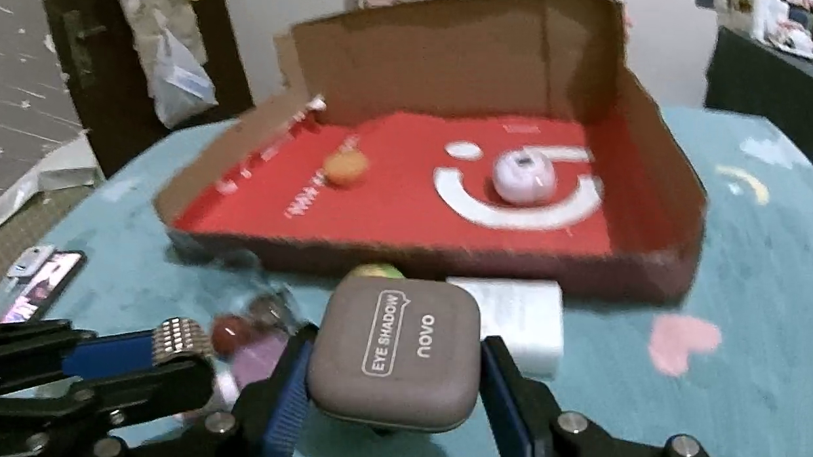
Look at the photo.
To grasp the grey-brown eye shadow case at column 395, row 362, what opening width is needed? 4.5cm.
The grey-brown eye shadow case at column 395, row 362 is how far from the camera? 10.0cm.
